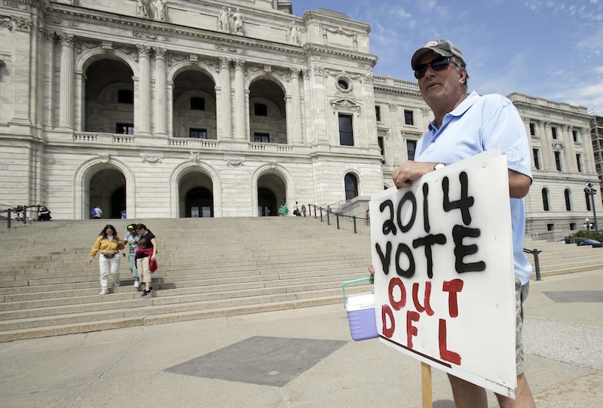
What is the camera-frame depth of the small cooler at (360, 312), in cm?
191.1
